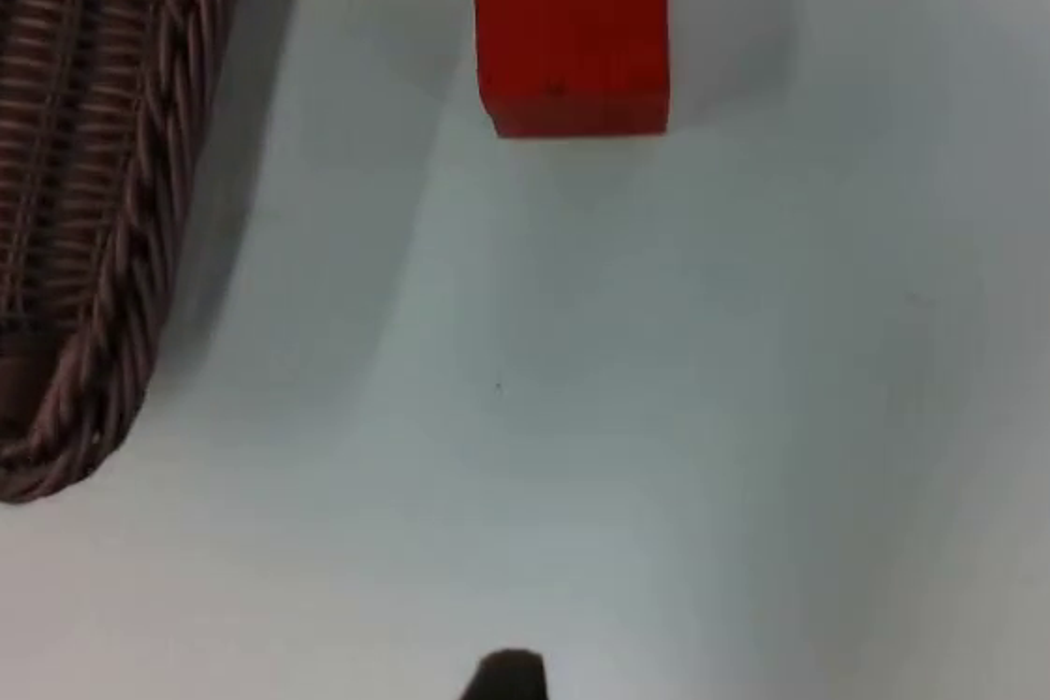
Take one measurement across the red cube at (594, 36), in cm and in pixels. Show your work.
Real size: about 4.7 cm
Edge pixels: (476, 36), (667, 36)
Size in the image = 667 - 476 = 191 px
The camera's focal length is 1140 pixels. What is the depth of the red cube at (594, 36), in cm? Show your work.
Depth = focal length * real size / size in the image = 1140 * 4.7 / 191 = 28.1 cm
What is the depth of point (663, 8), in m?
0.281
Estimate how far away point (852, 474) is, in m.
0.327
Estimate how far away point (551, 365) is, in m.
0.331
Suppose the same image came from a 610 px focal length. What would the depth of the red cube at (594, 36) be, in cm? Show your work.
Depth = focal length * real size / size in the image = 610 * 4.7 / 191 = 15.0 cm
